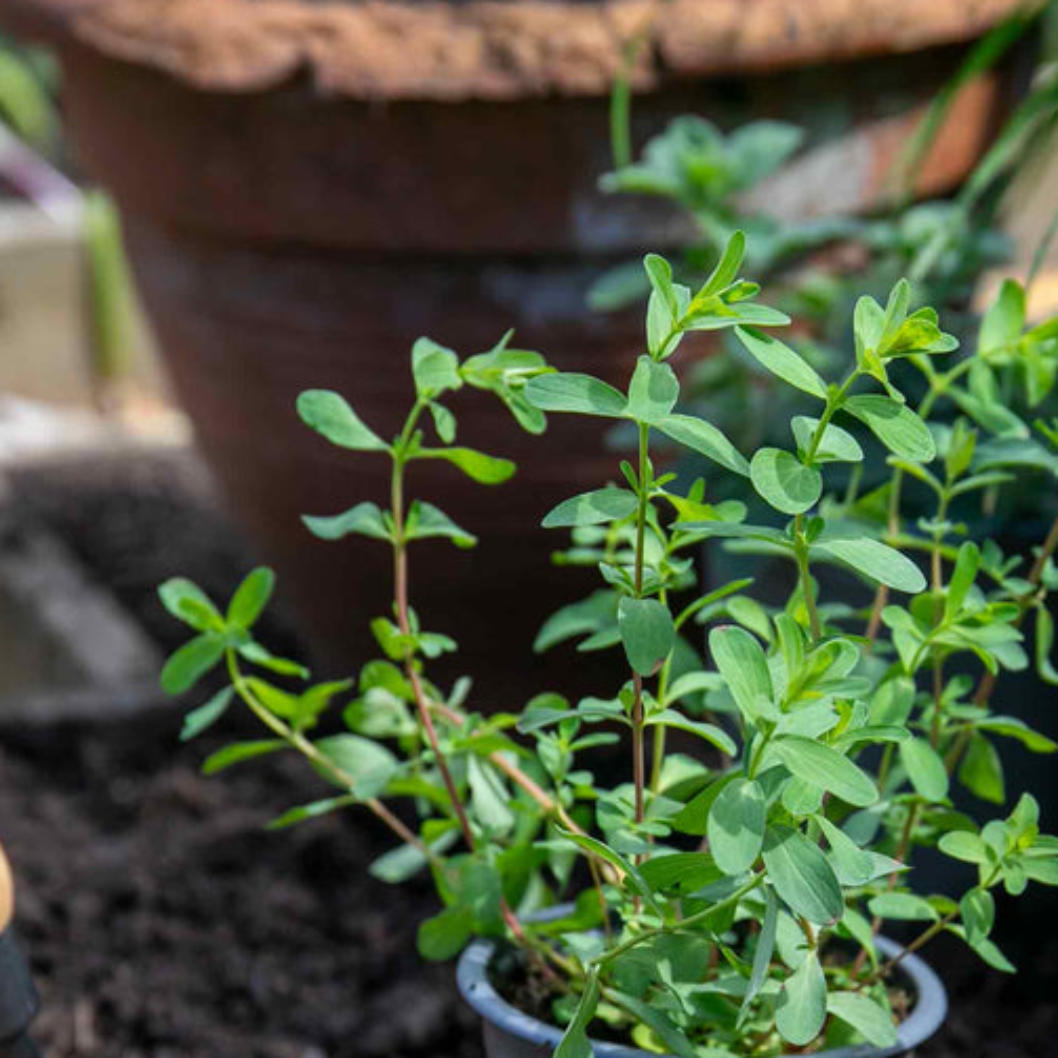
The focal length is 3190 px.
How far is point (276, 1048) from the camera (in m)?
1.125
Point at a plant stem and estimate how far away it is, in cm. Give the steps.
Position in the image: (638, 594)
Opposite edges: (638, 821), (642, 425)
Apparent span = sqrt((642 - 638)^2 + (821 - 425)^2) = 396 px
Physical span ≈ 9.7 cm
Depth = focal length * physical span / apparent span = 3190 * 9.7 / 396 = 78.1 cm
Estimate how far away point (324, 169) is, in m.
1.238
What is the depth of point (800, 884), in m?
0.754
